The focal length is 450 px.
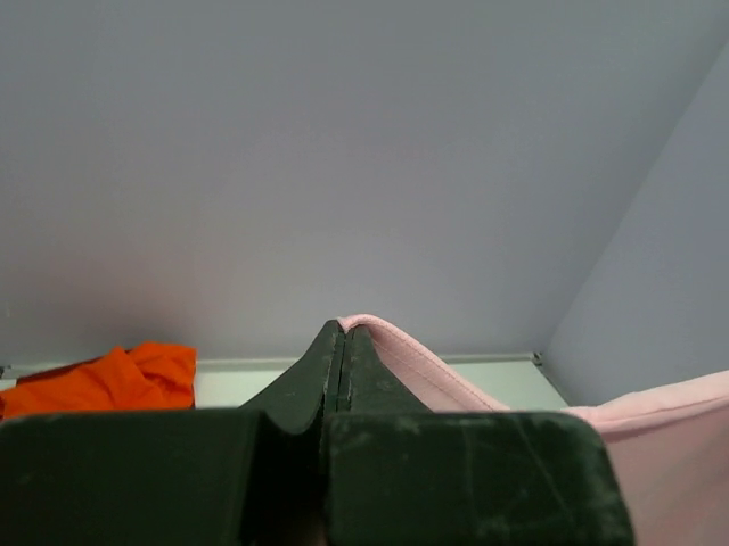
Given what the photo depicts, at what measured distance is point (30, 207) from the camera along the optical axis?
23.96 inches

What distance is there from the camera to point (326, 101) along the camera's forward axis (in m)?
0.635

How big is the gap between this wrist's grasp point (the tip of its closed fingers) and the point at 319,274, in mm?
674

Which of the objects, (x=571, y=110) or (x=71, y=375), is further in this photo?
(x=571, y=110)

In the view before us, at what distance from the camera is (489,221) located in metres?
0.855

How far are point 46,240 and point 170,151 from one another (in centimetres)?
22.9

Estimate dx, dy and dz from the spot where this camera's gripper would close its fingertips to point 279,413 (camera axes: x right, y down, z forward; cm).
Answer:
(-0.9, 0.6, -7.6)

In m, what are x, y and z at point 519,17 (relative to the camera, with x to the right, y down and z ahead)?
(0.221, -0.380, 0.639)

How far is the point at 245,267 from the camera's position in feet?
2.507

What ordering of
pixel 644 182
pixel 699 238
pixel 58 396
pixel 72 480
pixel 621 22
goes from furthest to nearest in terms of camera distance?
1. pixel 644 182
2. pixel 699 238
3. pixel 621 22
4. pixel 58 396
5. pixel 72 480

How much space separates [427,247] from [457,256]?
75 mm

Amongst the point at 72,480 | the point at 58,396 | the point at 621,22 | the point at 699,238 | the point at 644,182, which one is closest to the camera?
the point at 72,480

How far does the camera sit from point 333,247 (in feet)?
2.592

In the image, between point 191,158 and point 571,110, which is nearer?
point 191,158

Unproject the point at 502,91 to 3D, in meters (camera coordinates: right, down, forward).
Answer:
(0.214, -0.298, 0.702)

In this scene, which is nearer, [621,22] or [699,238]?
[621,22]

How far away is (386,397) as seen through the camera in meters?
0.082

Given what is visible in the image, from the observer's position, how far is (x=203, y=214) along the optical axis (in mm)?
684

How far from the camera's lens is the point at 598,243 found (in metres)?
0.985

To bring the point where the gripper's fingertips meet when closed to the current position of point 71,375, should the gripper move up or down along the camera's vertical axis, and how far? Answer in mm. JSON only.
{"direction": "down", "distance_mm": 129}

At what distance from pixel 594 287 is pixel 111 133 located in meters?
1.000

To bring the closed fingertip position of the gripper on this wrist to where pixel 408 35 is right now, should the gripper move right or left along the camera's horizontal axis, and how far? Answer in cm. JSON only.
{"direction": "right", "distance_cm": 6.2}

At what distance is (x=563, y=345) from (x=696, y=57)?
0.656 m

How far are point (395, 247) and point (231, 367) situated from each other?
1.279 ft

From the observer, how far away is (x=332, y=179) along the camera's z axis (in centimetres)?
71.1

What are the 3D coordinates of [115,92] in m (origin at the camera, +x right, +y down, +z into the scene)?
(-0.318, -0.236, 0.556)

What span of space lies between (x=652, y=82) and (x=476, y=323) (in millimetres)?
573
